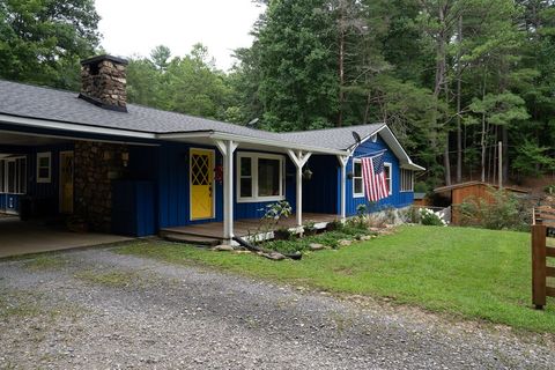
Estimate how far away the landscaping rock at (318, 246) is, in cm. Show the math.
Opposite edges: (308, 246), (325, 246)
Actual span: about 36.0 cm
Apparent span = 325 - 308 = 17 px
Focal length: about 390 px
Depth = focal length * actual span / apparent span = 390 * 36.0 / 17 = 825.9 cm
